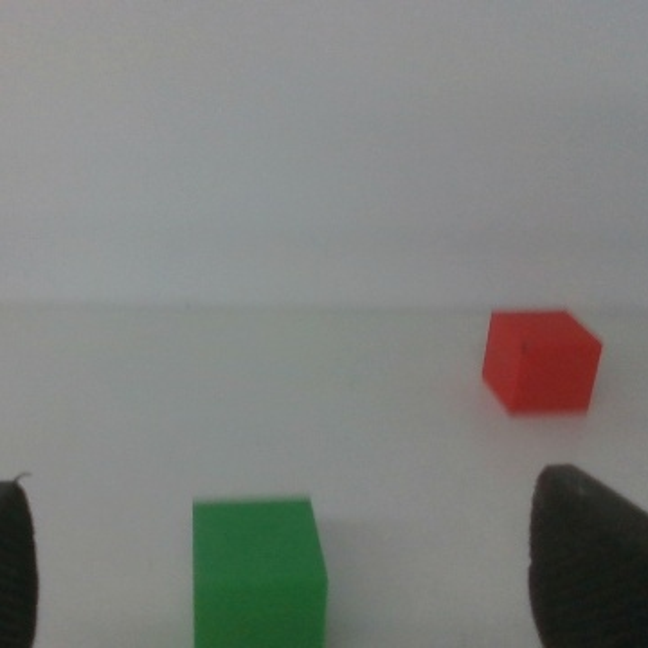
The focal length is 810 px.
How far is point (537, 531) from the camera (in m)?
0.116
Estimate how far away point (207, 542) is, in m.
0.317
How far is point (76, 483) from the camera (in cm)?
42.8
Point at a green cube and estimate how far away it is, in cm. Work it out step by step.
Position in the image: (258, 569)
Opposite edges: (193, 573), (324, 573)
Span in the image = 324 - 193 = 131 px
Physical span ≈ 4.9 cm
Depth = focal length * physical span / span in the image = 810 * 4.9 / 131 = 30.3 cm
